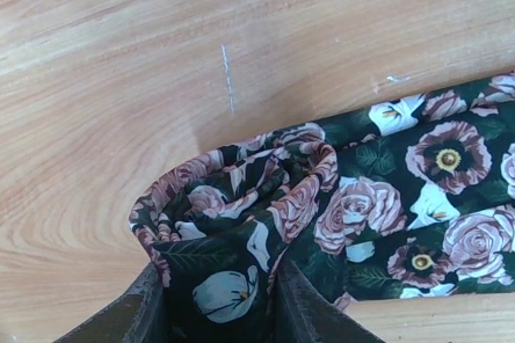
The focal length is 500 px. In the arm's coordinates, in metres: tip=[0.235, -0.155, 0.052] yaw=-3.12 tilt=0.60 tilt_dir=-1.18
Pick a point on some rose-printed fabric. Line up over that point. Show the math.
Rose-printed fabric: at (488, 185)
Where the gripper would land: (224, 267)
Gap right in the image ≈ 0.076 m
Gap up in the image ≈ 0.023 m
Image right, in the arm's axes = (cos(yaw), sin(yaw)) = (cos(-3.12), sin(-3.12)) = (-1.000, -0.022)
Image up, in the arm's axes = (-sin(yaw), cos(yaw)) = (0.022, -1.000)
Move = gap right × image right + gap up × image up = 0.076 × (-1.000, -0.022) + 0.023 × (0.022, -1.000) = (-0.075, -0.025) m
Goal = tip + move = (0.235, -0.155) + (-0.075, -0.025) = (0.160, -0.180) m
Length of the move = √((-0.075)² + (-0.025)²) = 0.079 m
Lined up to begin with (within 0.02 m)? 0.079 ≥ 0.02, so no
